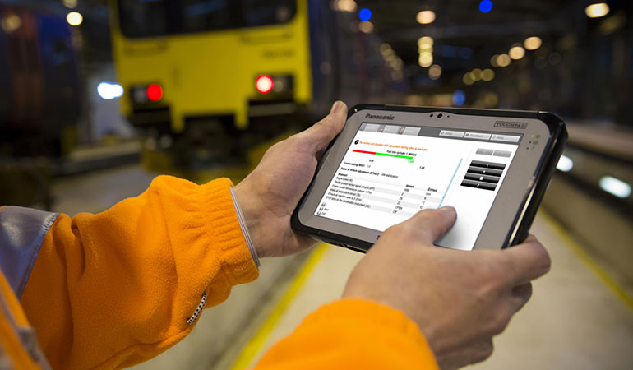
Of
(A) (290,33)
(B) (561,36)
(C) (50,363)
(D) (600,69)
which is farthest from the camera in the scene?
(B) (561,36)

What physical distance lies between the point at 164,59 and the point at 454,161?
4.44 m

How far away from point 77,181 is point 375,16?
6.81 metres

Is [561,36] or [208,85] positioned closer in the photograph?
[208,85]

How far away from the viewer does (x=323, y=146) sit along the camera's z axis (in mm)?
1348

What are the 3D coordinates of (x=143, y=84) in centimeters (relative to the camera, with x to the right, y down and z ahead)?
(-181, -105, 488)

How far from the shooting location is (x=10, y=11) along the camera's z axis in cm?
607

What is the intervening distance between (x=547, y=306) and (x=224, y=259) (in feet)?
7.80

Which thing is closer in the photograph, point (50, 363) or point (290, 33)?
point (50, 363)

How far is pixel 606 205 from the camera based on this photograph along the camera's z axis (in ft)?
11.5

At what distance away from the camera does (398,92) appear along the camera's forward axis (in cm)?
1584

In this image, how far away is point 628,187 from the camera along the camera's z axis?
3.20 metres

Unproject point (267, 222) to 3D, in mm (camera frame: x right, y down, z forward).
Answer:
(-137, 105, 1308)

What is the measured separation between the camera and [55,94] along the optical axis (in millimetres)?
6984

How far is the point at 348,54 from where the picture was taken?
6.48 metres

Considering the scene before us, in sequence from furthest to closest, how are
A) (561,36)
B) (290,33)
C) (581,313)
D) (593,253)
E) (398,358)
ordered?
(561,36) → (290,33) → (593,253) → (581,313) → (398,358)

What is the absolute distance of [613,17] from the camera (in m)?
7.63

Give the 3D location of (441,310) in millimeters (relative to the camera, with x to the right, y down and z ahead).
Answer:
(185, 186, 695)

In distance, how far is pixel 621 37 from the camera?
25.4 ft

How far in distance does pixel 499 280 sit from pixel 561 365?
1.85 metres

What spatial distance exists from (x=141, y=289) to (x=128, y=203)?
0.22 metres

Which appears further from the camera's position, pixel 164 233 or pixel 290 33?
pixel 290 33

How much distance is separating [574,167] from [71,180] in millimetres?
6940
